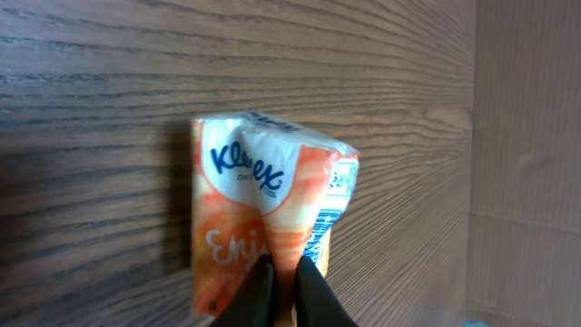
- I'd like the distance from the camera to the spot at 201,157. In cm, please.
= 9.4
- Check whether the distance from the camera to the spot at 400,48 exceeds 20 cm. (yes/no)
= yes
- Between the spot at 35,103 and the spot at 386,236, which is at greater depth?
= spot at 386,236
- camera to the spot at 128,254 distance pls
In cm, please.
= 10.7
